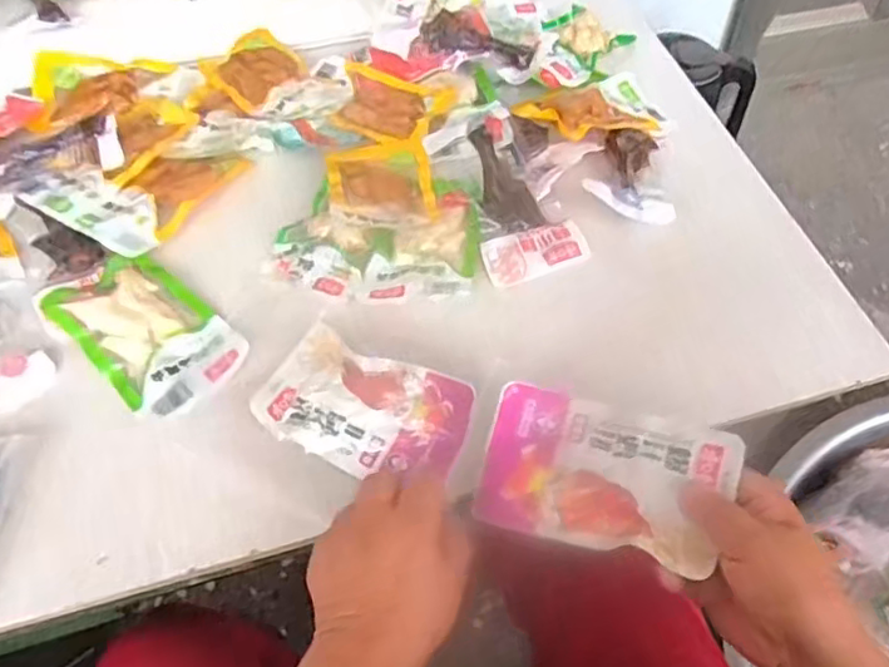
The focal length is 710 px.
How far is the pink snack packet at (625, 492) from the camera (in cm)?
39.9
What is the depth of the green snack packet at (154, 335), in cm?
48.4
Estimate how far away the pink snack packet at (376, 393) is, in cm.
45.0
